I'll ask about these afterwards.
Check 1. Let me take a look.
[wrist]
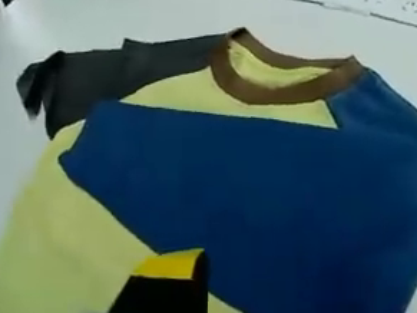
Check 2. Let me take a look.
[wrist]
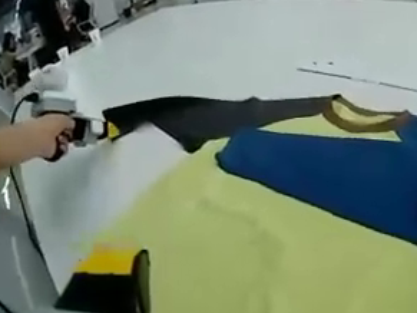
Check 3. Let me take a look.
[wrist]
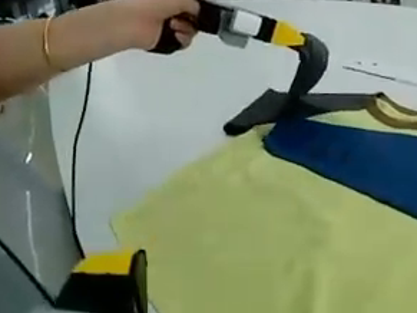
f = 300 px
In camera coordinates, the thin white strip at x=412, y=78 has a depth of 45 cm.
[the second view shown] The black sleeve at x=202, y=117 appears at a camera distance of 53 cm.
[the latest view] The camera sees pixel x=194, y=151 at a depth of 47 cm.
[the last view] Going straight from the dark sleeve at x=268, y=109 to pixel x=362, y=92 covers 17 cm.
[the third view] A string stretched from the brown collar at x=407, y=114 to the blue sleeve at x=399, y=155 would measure 10 cm.
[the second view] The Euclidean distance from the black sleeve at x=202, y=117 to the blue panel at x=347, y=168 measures 28 cm.
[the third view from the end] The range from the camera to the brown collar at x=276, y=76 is 23 cm.
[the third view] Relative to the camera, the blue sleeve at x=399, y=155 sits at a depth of 31 cm.
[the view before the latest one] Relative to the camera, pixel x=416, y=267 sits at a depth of 21 cm.
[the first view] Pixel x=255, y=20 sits 29 cm from the camera.
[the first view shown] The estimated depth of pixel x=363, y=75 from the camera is 20 cm.
